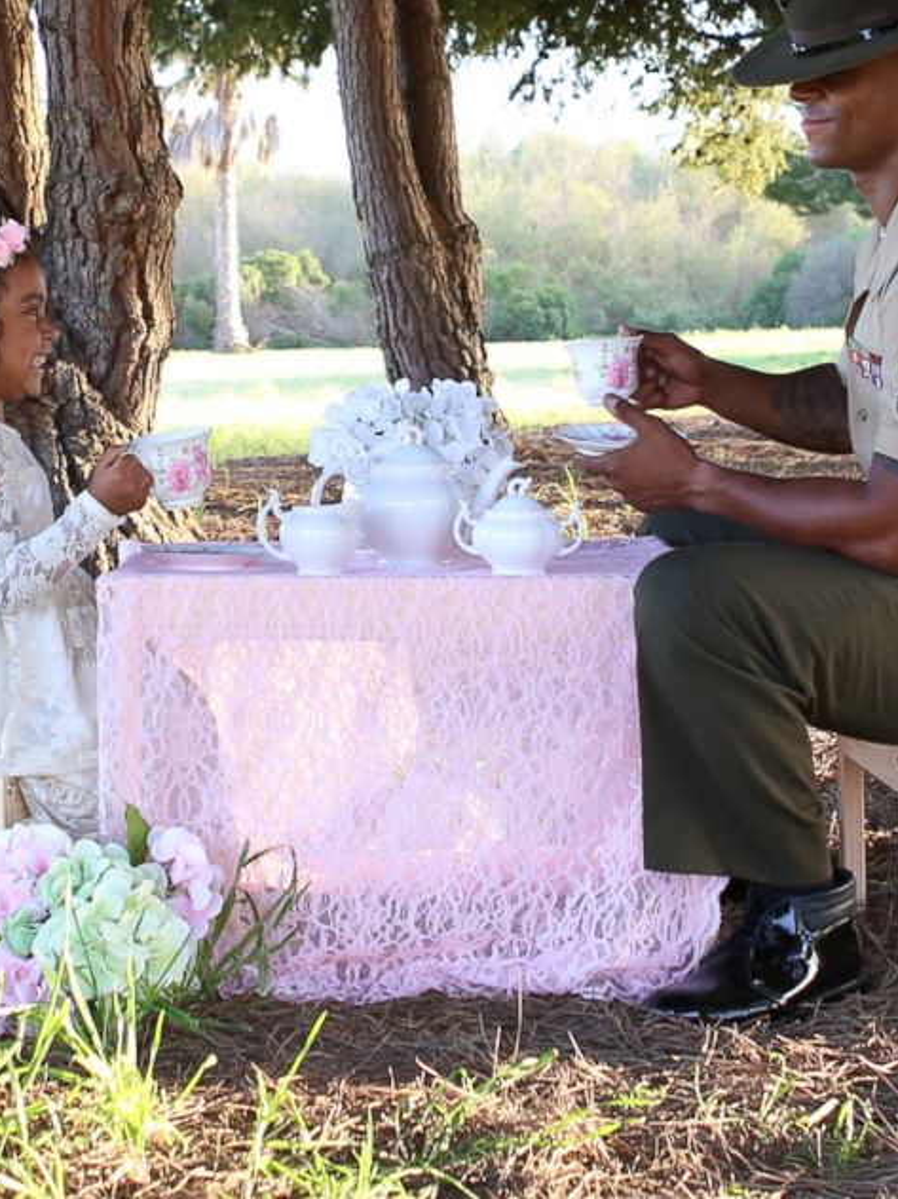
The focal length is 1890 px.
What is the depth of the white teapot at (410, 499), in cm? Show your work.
Endpoints: (410, 443), (410, 569)
True size ~ 17.8 cm
Apparent size = 569 - 443 = 126 px
Distance = focal length * true size / apparent size = 1890 * 17.8 / 126 = 267.0 cm
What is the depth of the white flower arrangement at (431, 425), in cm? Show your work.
Endpoints: (309, 439), (512, 443)
True size ~ 29.5 cm
Apparent size = sqrt((512 - 309)**2 + (443 - 439)**2) = 203 px
Distance = focal length * true size / apparent size = 1890 * 29.5 / 203 = 274.7 cm
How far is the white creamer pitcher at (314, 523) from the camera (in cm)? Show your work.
Endpoints: (256, 531), (360, 531)
True size ~ 14.6 cm
Apparent size = 360 - 256 = 104 px
Distance = focal length * true size / apparent size = 1890 * 14.6 / 104 = 265.3 cm
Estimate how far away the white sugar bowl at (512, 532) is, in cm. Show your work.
Endpoints: (453, 527), (588, 527)
True size ~ 18.5 cm
Apparent size = 588 - 453 = 135 px
Distance = focal length * true size / apparent size = 1890 * 18.5 / 135 = 259.0 cm
